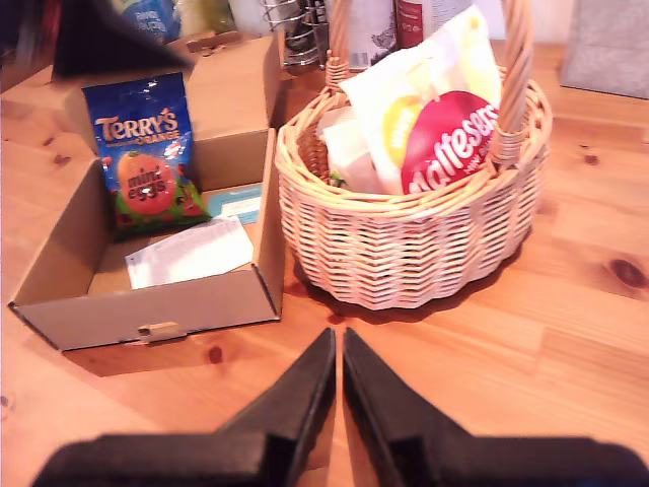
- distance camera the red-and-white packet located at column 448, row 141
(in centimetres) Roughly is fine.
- Approximately 30 cm
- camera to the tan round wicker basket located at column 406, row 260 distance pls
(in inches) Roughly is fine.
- Approximately 12 in
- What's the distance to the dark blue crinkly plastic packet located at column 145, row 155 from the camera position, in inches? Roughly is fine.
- Approximately 18 in
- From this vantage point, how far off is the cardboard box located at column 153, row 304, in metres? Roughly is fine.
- Approximately 0.35 m
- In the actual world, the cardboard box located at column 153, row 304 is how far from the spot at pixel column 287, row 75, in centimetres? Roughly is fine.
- Approximately 47 cm
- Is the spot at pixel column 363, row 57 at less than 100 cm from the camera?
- Yes
